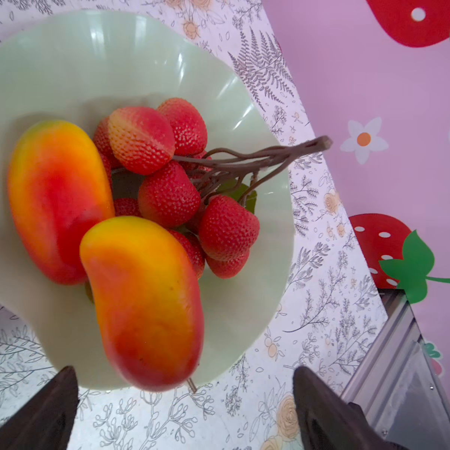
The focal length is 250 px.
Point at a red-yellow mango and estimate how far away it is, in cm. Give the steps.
Position in the image: (145, 303)
Opposite edges: (96, 315), (199, 288)
Apparent size = √((199 − 96)² + (315 − 288)²) = 106 px
Actual size ≈ 4.6 cm
Distance = focal length × actual size / apparent size = 250 × 4.6 / 106 = 10.8 cm
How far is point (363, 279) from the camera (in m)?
0.363
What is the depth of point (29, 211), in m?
0.117
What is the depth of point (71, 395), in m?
0.091
